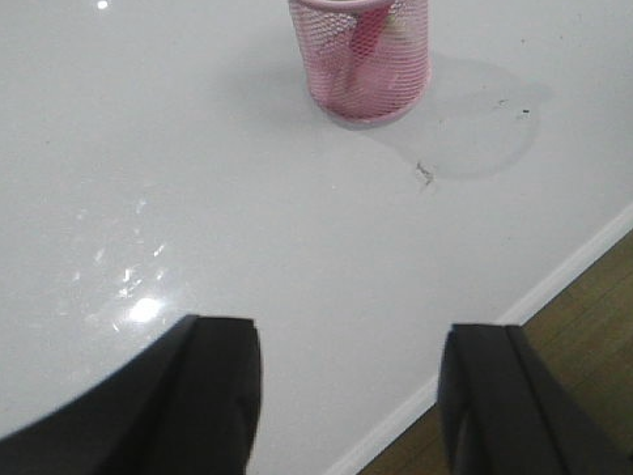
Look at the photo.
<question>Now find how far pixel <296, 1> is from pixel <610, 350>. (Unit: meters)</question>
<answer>0.949 metres or so.</answer>
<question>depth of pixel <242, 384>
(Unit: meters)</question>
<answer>0.099 metres from the camera.</answer>
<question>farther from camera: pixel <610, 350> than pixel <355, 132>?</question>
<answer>yes</answer>
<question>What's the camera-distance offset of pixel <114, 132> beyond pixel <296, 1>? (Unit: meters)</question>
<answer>Something like 0.112 metres.</answer>
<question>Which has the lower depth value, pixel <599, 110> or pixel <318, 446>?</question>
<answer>Pixel <318, 446> sits closer.</answer>
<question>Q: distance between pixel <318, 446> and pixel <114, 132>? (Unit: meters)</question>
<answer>The distance is about 0.247 metres.</answer>
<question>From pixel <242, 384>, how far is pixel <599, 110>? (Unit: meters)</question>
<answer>0.345 metres or so.</answer>
